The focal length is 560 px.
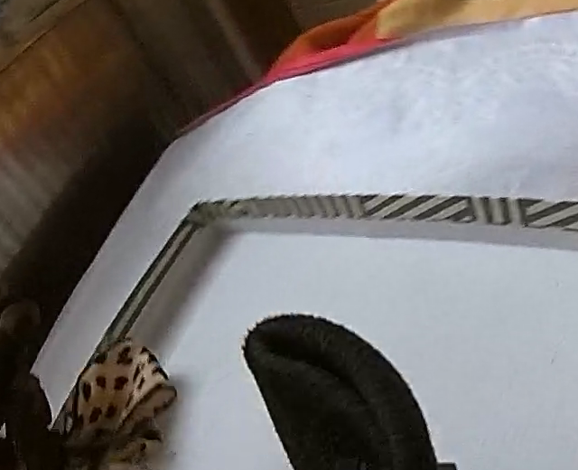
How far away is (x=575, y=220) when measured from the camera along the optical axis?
10.34 inches

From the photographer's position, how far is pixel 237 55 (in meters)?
0.800

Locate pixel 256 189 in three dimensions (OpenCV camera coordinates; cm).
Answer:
(-2.7, -3.7, 44.3)

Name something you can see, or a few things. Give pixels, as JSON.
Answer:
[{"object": "black padded band", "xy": [337, 387]}]

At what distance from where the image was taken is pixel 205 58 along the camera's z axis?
0.762 metres

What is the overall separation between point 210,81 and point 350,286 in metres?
0.526

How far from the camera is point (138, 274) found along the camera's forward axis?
0.462 m

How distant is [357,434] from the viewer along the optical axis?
113mm

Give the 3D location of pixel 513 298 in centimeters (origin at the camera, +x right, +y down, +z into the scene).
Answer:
(11.9, 3.2, 27.6)

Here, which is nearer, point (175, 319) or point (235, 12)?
point (175, 319)

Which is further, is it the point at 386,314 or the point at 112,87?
the point at 112,87

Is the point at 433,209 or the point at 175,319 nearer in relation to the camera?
the point at 433,209

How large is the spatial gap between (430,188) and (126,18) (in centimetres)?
49.3

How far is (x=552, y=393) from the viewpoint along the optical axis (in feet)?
0.745

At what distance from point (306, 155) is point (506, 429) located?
0.863 feet

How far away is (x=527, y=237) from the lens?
28.9 cm

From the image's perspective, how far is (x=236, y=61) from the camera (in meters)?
0.808

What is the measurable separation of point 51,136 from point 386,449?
22.98 inches
